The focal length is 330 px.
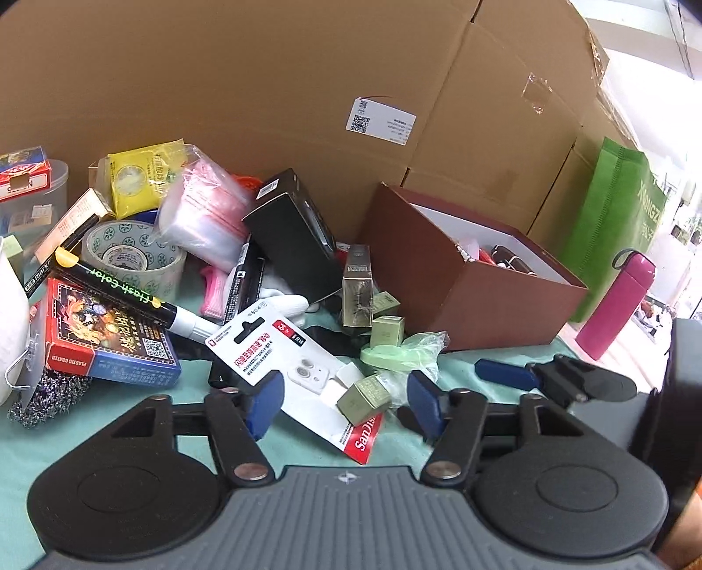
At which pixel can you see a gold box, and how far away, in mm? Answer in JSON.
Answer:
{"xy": [358, 290], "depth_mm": 234}

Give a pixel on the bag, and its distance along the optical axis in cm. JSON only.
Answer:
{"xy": [404, 351], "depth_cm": 24.2}

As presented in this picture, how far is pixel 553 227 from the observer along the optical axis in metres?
0.573

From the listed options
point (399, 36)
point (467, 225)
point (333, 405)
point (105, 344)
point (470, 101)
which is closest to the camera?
point (105, 344)

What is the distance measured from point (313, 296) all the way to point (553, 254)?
0.612m

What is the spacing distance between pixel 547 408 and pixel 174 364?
19.3 cm

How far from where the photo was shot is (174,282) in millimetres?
221

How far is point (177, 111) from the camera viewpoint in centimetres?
24.2

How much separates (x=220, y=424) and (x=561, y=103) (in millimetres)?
600

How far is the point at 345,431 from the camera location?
0.195 m

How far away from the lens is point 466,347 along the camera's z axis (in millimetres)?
329

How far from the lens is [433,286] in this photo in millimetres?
283

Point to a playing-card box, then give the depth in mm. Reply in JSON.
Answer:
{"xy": [105, 347], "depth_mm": 139}

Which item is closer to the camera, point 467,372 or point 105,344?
point 105,344

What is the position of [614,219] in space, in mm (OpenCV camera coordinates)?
(491, -142, 432)

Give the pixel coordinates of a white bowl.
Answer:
(9, 316)

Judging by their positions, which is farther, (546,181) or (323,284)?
(546,181)

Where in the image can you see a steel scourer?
(48, 390)

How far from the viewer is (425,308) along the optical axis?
0.291 metres

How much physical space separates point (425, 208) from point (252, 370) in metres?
0.330

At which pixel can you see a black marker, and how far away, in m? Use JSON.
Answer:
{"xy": [119, 285], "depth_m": 0.167}

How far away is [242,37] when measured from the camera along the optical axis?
0.218 m

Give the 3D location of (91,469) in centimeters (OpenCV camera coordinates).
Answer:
(-5.5, 3.7, 4.7)
